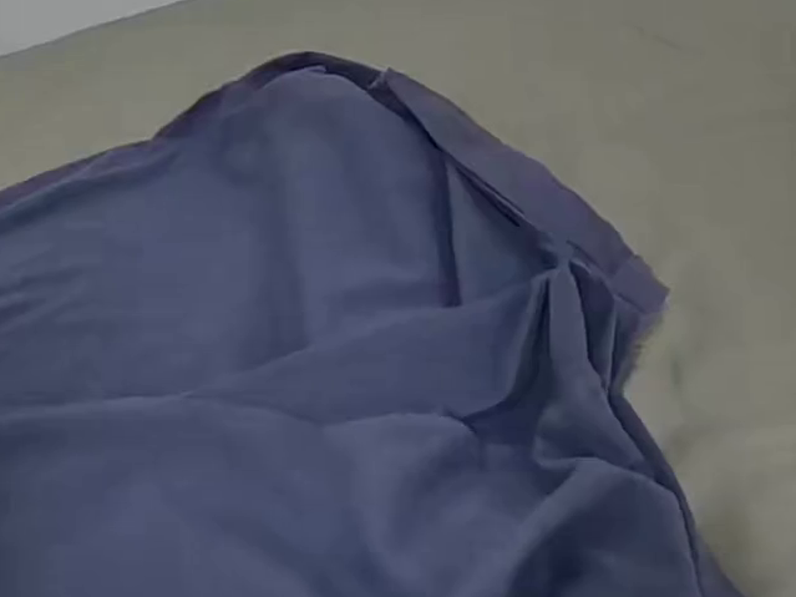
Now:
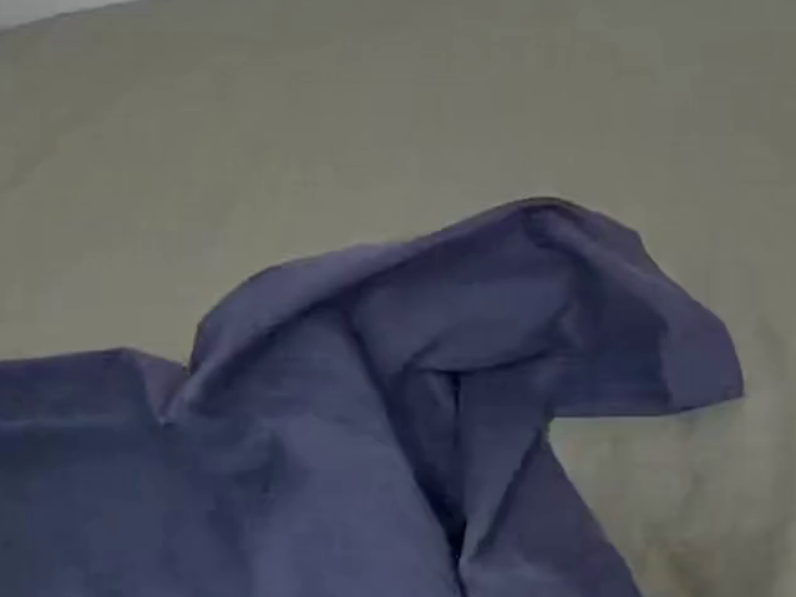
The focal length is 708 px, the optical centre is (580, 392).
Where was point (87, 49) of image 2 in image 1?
[19, 80]
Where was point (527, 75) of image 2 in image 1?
[390, 45]
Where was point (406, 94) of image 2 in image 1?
hidden
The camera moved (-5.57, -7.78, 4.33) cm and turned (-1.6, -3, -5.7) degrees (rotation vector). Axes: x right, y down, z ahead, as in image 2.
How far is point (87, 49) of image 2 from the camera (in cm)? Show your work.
Match in image 1: (19, 80)
Lens distortion: too large to triangulate
Estimated depth ≈ 62.1 cm
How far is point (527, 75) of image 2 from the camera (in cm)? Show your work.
Match in image 1: (390, 45)
Lens distortion: too large to triangulate
Estimated depth ≈ 43.7 cm
